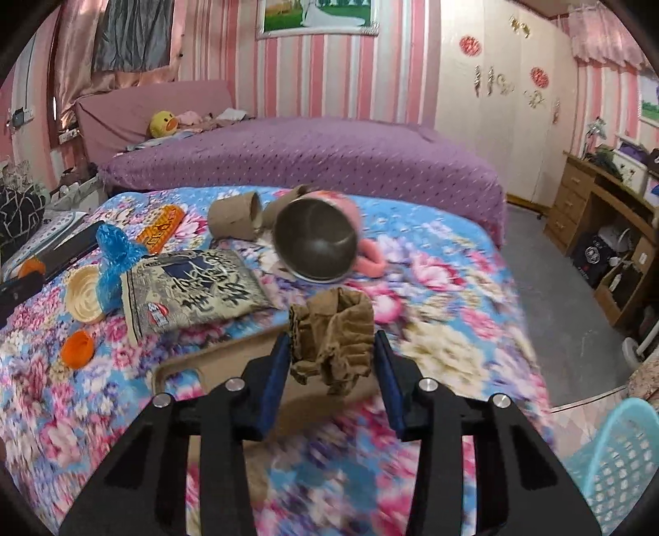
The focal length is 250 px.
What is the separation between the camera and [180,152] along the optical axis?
3.085ft

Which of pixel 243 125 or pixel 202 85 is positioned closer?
pixel 243 125

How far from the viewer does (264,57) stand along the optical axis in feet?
6.625

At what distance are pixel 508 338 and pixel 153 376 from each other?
0.272 m

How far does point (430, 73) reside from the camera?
1853 millimetres

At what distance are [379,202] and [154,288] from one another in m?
0.292

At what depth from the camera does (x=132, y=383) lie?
13.1cm

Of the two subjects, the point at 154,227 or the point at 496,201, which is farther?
the point at 496,201

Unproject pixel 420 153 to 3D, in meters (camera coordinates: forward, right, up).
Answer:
(0.829, 0.335, 0.435)

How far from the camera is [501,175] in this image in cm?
187.1

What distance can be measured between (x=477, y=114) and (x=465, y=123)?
0.167 metres

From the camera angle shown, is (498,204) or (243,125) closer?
(498,204)

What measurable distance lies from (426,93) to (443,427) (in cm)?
291.7

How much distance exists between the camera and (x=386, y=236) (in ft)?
0.920

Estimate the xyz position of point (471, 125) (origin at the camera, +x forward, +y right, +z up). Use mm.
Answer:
(1674, 1219, 1255)

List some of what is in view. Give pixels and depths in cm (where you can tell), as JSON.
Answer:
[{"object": "cup", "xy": [317, 243], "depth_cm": 25.2}, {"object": "light blue basket", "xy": [618, 462]}, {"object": "crumpled brown paper wad", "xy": [334, 342], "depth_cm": 10.6}, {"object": "cardboard sheet", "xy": [214, 363], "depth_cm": 15.4}]

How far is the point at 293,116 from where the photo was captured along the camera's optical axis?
7.987ft

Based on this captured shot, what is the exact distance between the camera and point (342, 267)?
0.740ft
